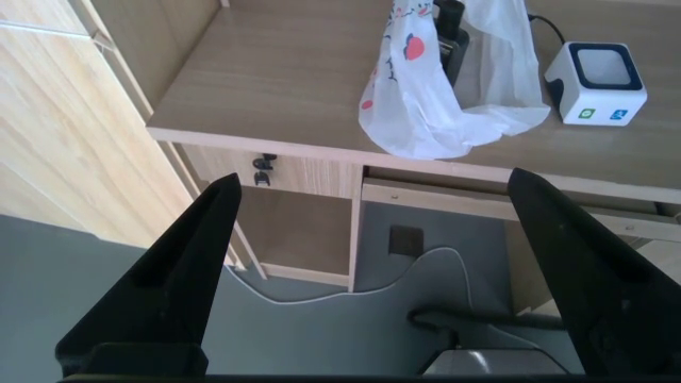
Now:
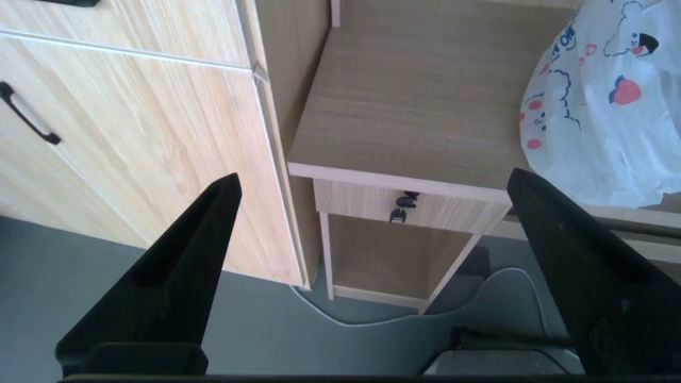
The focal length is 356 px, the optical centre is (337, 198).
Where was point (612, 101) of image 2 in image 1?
[406, 58]
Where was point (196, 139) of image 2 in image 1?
[76, 110]
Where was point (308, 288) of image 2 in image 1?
[242, 268]
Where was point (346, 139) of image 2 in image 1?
[204, 106]
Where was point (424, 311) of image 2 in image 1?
[352, 288]
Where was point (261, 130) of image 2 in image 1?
[124, 98]
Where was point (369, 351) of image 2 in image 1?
[297, 327]
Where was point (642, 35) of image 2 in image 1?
out of view
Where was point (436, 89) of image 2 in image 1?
[304, 61]
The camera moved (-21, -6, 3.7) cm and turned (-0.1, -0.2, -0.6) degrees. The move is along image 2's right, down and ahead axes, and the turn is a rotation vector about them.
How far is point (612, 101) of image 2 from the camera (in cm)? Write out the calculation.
In image 1: (406, 58)
Lens distortion: small
Without the rotation = (406, 58) rotated by (0.1, 0.2, 0.6) degrees = (409, 58)
Parallax in x = 409 − 612 = -203 px
Pixels from centre = 409 − 337 = 72 px
Depth = (focal length × move right − pixels from centre × move ahead) / parallax = (356 × (-21) − 72 × 3.7) / (-203) = (-7476 − 266.4) / (-203) = -7742.4 / (-203) = 38.1 cm
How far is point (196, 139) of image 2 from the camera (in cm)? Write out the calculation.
In image 1: (76, 110)
Lens distortion: small
Without the rotation = (76, 110) rotated by (0.1, 0.2, 0.6) degrees = (79, 107)
Parallax in x = 79 − 196 = -117 px
Pixels from centre = 79 − 337 = -258 px
Depth = (focal length × move right − pixels from centre × move ahead) / parallax = (356 × (-21) − (-258) × 3.7) / (-117) = (-7476 − (-954.6)) / (-117) = -6521.4 / (-117) = 55.7 cm
